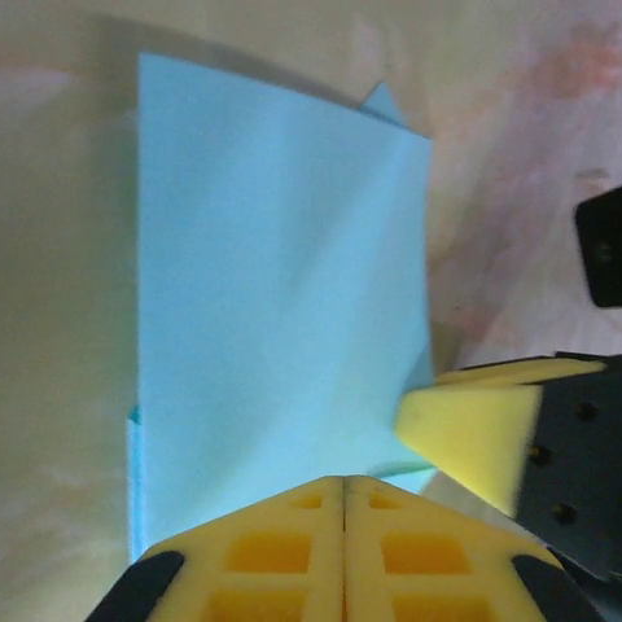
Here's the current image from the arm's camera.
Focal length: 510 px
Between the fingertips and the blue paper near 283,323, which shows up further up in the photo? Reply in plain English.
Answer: In the photo, the blue paper near 283,323 appears further up.
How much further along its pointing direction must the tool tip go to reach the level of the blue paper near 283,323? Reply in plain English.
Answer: Ignoring sideways offset, the blue paper near 283,323 is ahead of the fingertips along the tool axis by 0.03 metres.
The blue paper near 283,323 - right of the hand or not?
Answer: No
